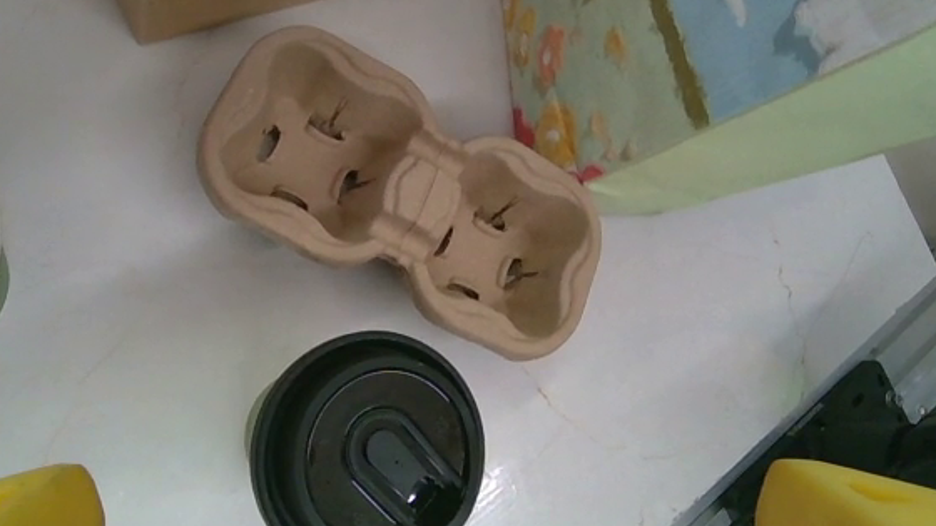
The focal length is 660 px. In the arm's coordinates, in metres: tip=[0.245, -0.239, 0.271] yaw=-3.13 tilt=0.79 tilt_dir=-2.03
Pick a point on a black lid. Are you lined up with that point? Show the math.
Black lid: pixel (366, 453)
Spot straight below the gripper: (249, 450)
Error right in the image ≈ 0.038 m
Error up in the image ≈ -0.001 m
Image right, in the arm's axes = (cos(yaw), sin(yaw)) = (cos(-3.13), sin(-3.13)) = (-1.000, -0.012)
Image up, in the arm's axes = (-sin(yaw), cos(yaw)) = (0.012, -1.000)
Move = error right × image right + error up × image up = 0.038 × (-1.000, -0.012) + (-0.001) × (0.012, -1.000) = (-0.038, 0.001) m
New position = tip + move = (0.245, -0.239) + (-0.038, 0.001) = (0.207, -0.238) m
Length of the move = √((-0.038)² + 0.001²) = 0.038 m
Lined up (within 0.02 m)? 0.038 ≥ 0.02, so no
